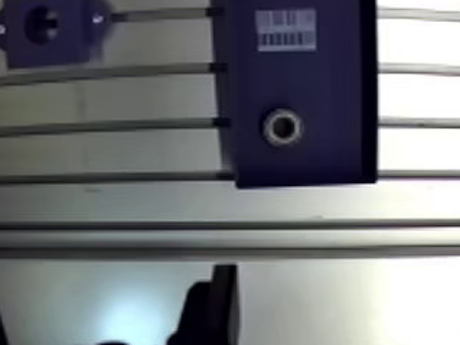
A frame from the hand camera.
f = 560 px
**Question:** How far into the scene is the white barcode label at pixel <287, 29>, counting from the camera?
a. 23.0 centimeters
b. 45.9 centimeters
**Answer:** b. 45.9 centimeters

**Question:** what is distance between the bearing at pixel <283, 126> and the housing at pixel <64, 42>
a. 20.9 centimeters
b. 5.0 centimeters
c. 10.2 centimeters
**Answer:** a. 20.9 centimeters

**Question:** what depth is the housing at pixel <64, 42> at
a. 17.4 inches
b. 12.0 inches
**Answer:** a. 17.4 inches

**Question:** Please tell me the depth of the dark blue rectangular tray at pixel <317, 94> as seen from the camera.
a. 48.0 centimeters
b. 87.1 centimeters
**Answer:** a. 48.0 centimeters

